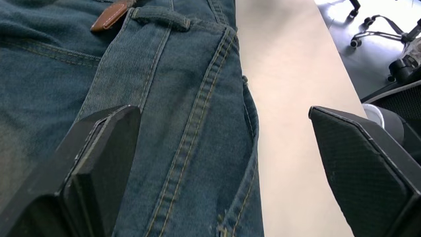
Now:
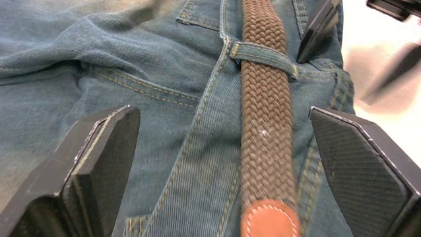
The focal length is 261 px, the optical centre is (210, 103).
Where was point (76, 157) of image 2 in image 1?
on the gripper
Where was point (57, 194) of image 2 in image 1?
on the gripper
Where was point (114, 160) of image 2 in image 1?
on the gripper
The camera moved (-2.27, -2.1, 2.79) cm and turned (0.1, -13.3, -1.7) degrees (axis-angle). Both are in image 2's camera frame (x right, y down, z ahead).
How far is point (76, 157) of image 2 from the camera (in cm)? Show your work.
In image 1: it moves with the camera, so can't triangulate
Estimated depth ≈ 6.2 cm
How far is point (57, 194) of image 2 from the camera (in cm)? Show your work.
In image 1: it moves with the camera, so can't triangulate
Estimated depth ≈ 5.5 cm
